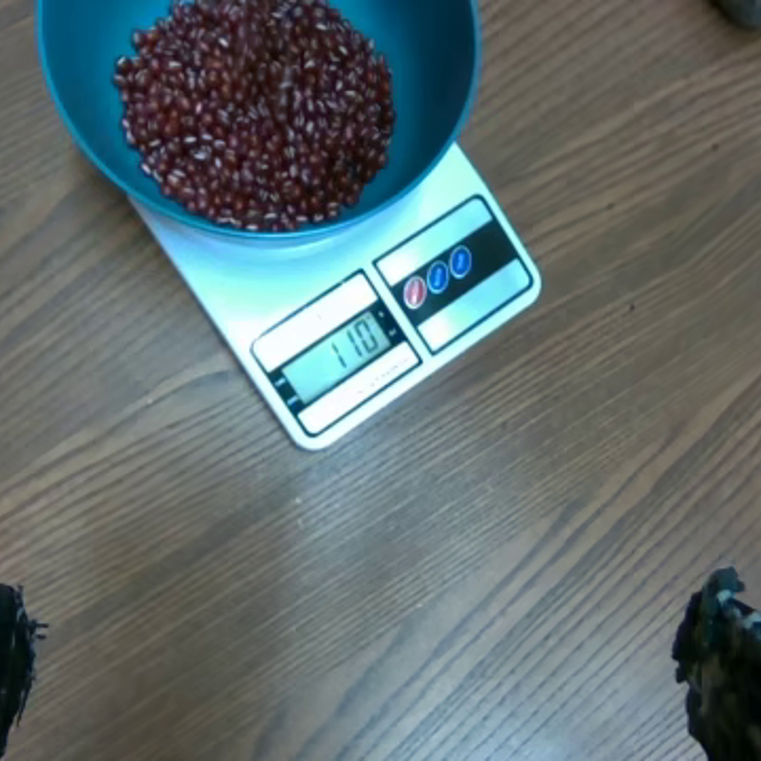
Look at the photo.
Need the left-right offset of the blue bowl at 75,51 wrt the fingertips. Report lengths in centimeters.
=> 11.4 centimeters left to line up with the blue bowl at 75,51.
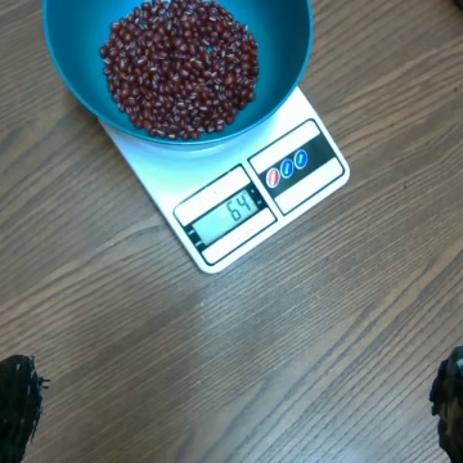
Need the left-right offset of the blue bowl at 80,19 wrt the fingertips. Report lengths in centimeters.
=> 11.1 centimeters left to line up with the blue bowl at 80,19.
